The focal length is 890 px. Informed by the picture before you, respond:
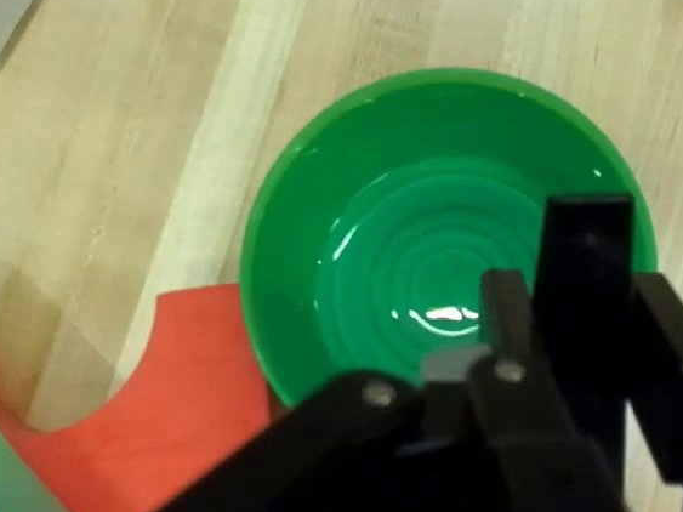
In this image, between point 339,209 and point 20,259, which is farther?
point 20,259

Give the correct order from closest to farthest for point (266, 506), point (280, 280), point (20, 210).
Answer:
1. point (266, 506)
2. point (280, 280)
3. point (20, 210)

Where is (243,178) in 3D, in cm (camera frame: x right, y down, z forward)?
(-3.6, -2.9, 33.8)

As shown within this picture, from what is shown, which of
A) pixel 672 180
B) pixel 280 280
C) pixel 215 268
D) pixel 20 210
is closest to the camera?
pixel 280 280

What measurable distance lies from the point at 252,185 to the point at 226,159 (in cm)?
1.5

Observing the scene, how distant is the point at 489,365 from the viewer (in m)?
0.127

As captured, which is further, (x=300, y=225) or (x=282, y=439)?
(x=300, y=225)

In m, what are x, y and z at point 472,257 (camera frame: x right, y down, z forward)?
(0.044, 0.001, 0.293)

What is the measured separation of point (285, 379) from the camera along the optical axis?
251mm

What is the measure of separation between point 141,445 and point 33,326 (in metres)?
0.087

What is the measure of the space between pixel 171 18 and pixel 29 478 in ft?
0.601

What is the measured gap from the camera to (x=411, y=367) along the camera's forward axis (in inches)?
11.43

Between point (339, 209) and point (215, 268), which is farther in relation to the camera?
point (215, 268)

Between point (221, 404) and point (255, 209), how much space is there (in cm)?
6.2

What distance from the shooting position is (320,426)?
0.112 meters

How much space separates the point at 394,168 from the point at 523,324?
0.484 feet

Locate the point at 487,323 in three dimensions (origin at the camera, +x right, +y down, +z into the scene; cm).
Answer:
(2.5, 1.2, 15.1)

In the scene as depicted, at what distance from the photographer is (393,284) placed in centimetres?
29.2

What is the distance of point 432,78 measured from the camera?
10.31 inches

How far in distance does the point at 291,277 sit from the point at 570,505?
18.6cm

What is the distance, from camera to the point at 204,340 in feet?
0.930

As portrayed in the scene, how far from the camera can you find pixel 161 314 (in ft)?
0.950

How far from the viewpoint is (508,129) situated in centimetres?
27.0
